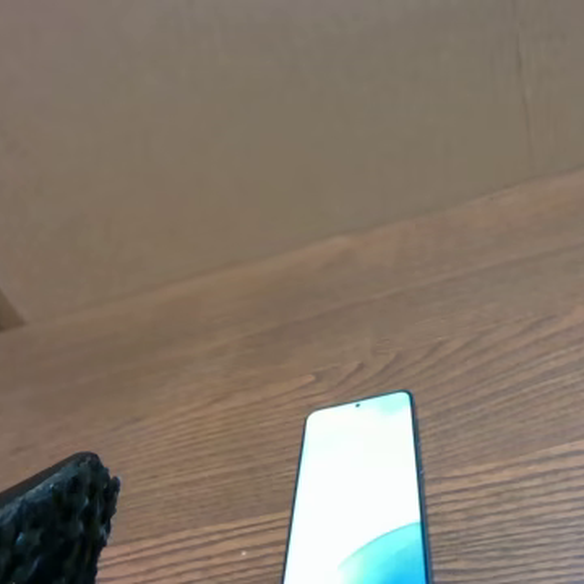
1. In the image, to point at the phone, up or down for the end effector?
down
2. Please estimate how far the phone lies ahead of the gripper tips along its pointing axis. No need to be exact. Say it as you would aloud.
twelve centimetres
